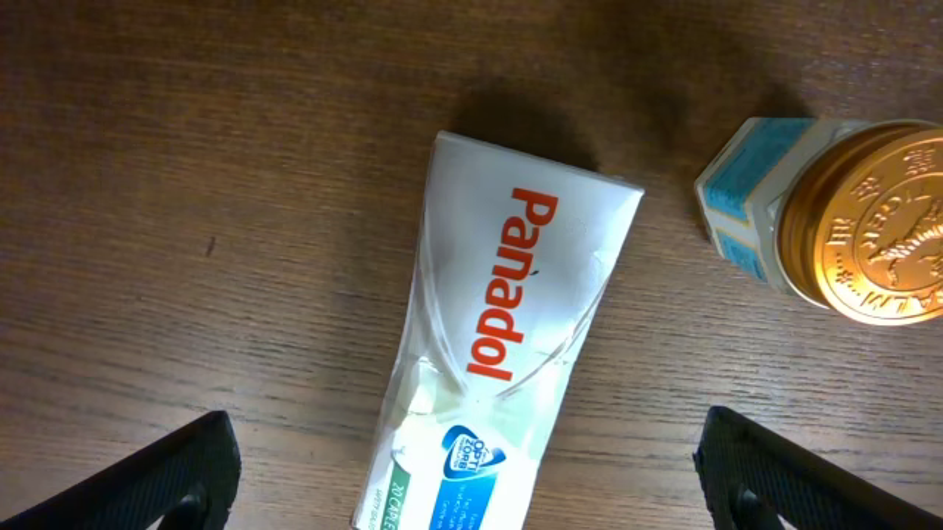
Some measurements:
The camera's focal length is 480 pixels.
vertical distance from gripper axis to the gold-lidded jar (tool frame)?
Options: 39 millimeters down | 39 millimeters up
=> 39 millimeters up
vertical distance from gripper axis to the blue label located at column 771, row 139 (tool frame)?
Options: 49 millimeters up | 49 millimeters down
=> 49 millimeters up
Does the gold-lidded jar appear on the left or right relative to the tool tip?
Options: right | left
=> right
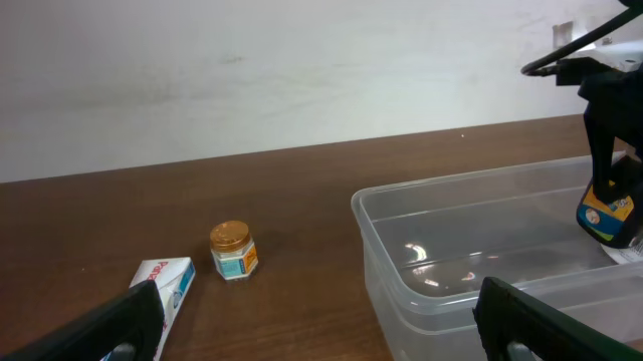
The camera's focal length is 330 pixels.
Does the jar appear on the left or right relative to the tool tip?
Options: right | left
=> left
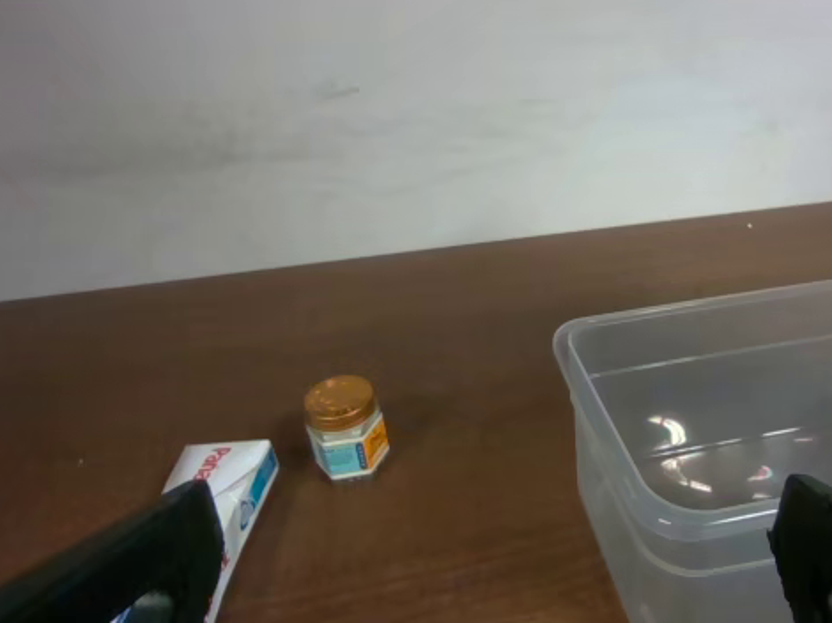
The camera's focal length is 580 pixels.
Does the jar appear on the left or right relative to the tool tip?
Options: right | left
=> left
